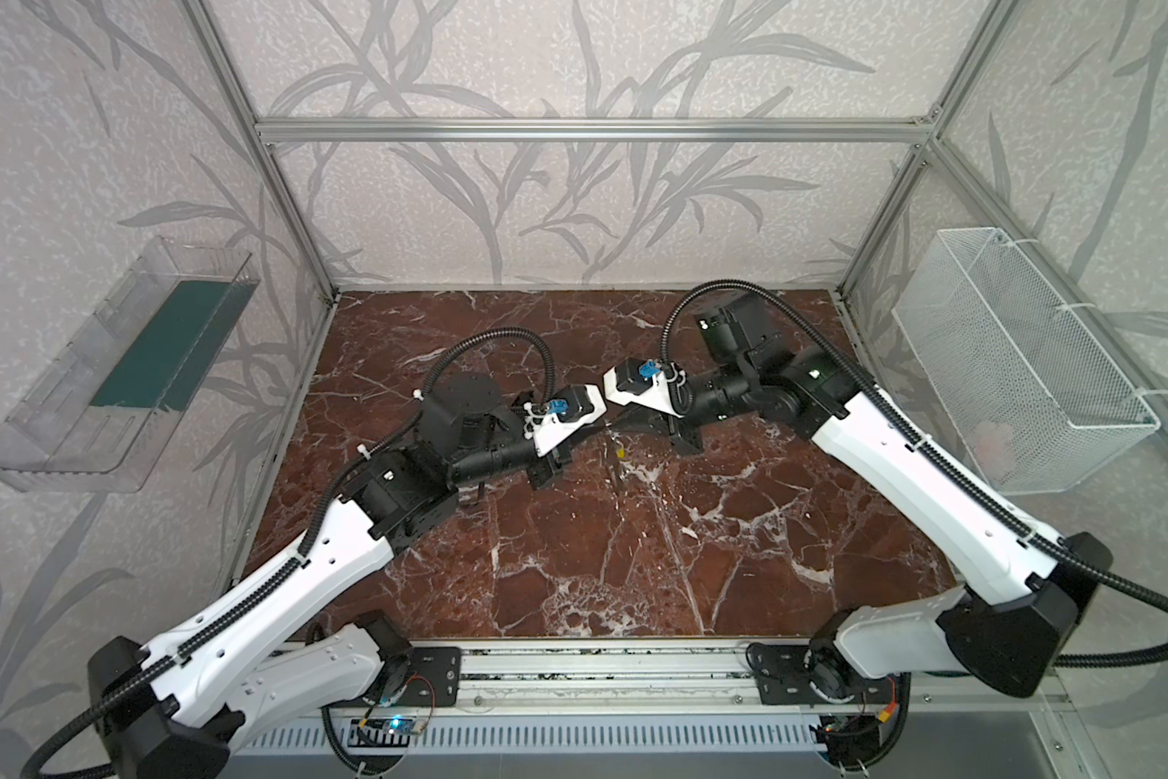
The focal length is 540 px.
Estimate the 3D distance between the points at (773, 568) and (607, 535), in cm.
26.3
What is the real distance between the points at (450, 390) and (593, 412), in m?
0.143
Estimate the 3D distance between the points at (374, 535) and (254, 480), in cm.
66.8
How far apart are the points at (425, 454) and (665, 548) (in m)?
0.507
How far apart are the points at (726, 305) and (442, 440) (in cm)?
30.4
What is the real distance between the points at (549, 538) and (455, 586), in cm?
16.1
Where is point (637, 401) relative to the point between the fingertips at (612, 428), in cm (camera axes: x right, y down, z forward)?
1.8, -4.4, -9.6
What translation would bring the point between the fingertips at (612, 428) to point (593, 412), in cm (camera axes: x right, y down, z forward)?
-3.0, -3.7, -12.8
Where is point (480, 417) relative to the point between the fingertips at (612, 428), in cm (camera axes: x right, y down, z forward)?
-13.8, -3.8, -16.5
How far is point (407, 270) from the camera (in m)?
1.240
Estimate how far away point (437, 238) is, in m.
1.176
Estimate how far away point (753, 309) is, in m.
0.547
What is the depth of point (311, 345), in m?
1.197
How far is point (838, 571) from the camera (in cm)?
85.3
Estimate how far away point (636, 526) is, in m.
0.898
